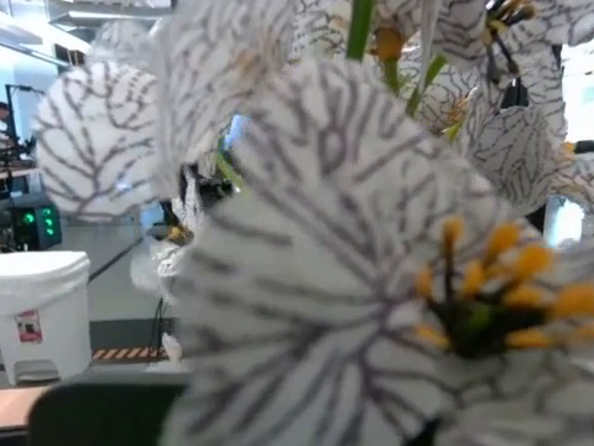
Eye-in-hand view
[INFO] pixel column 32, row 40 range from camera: 447 cm
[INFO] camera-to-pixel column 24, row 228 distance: 395 cm
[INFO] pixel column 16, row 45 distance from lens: 444 cm
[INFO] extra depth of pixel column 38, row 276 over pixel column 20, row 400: 134 cm
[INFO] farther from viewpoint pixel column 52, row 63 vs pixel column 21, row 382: Pixel column 52, row 63
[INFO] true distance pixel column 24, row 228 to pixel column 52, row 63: 190 cm
